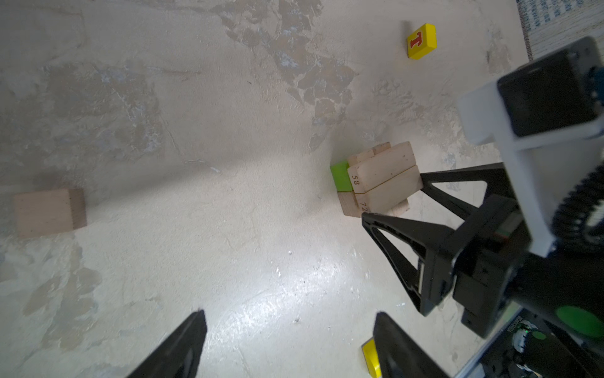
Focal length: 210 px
[INFO] point 280,35 distance from lens: 0.238 m.
[INFO] spatial distance the tan cube at 49,213 to the lime-green brick at 340,176: 0.246 m.
[INFO] the lime-green brick at 340,176 depth from viewpoint: 0.242 m.
